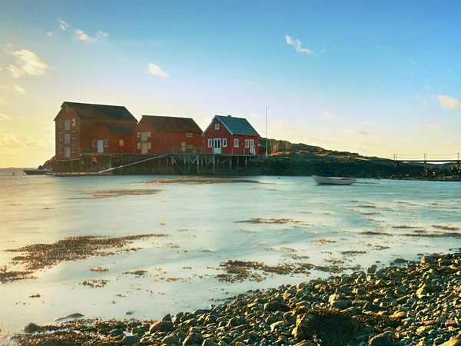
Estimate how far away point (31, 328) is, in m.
6.977
